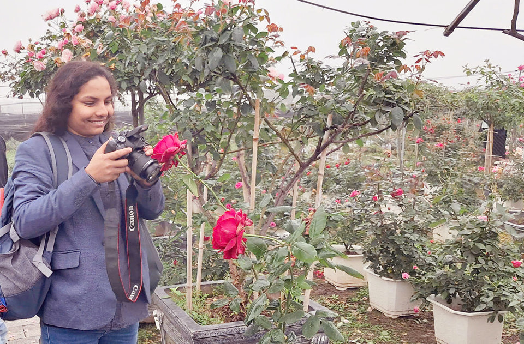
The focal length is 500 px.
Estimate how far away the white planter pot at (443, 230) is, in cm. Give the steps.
Edges: (432, 234), (457, 224)
Physical size ≈ 26.5 cm
Size in the image = sqrt((457 - 432)^2 + (234 - 224)^2) = 27 px
Depth = focal length * physical size / size in the image = 500 * 26.5 / 27 = 490.7 cm
